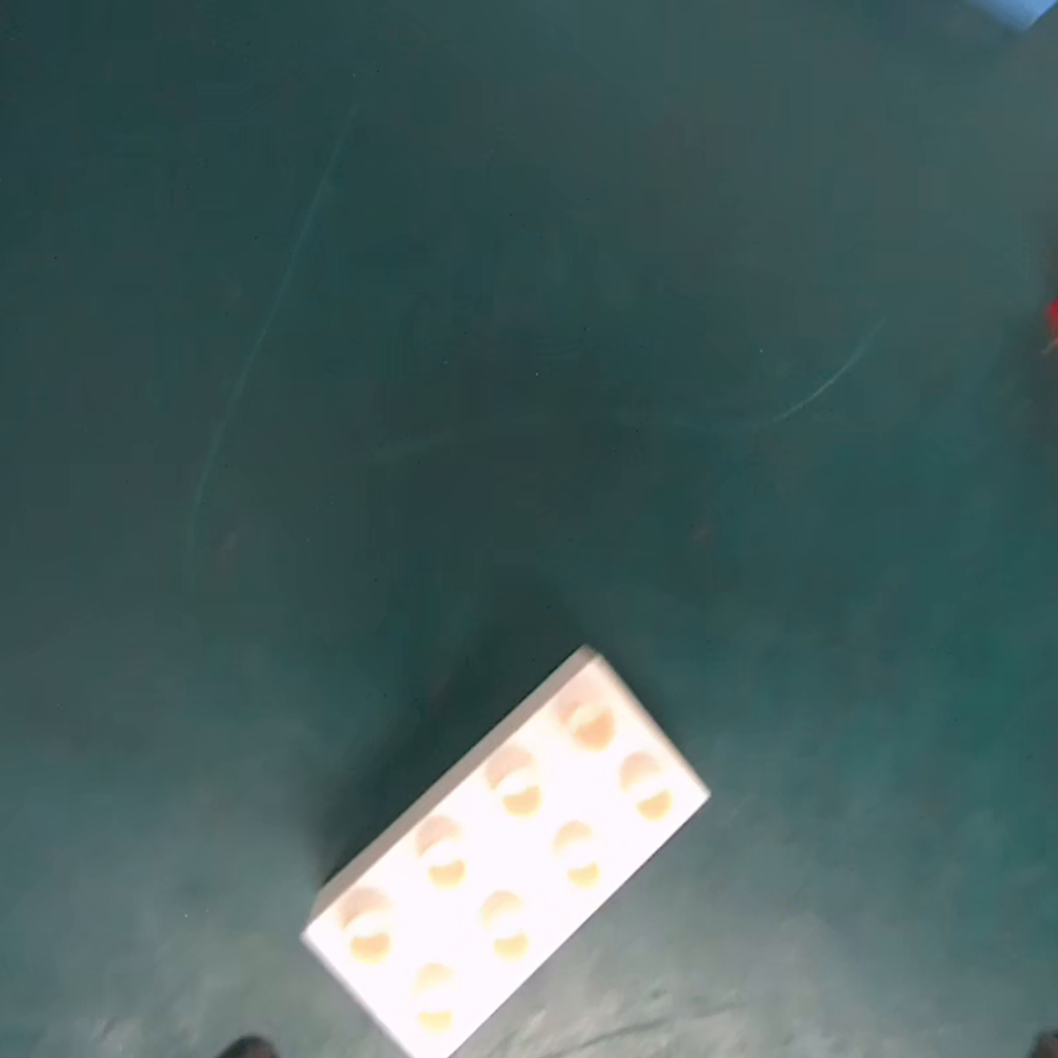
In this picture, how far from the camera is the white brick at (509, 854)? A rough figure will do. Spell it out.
fifteen centimetres
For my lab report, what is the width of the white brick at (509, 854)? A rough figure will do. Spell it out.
three centimetres
